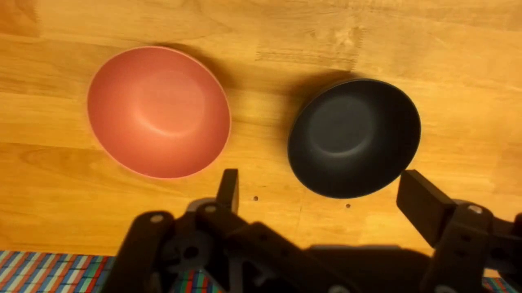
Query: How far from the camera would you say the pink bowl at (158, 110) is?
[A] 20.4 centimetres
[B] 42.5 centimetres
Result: [B]
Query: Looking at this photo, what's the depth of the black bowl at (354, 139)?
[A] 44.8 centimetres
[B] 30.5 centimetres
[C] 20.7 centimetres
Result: [A]
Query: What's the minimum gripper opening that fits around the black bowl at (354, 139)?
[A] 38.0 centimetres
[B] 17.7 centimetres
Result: [B]
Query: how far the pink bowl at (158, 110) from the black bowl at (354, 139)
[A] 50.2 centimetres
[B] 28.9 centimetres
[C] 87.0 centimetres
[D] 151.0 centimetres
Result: [B]
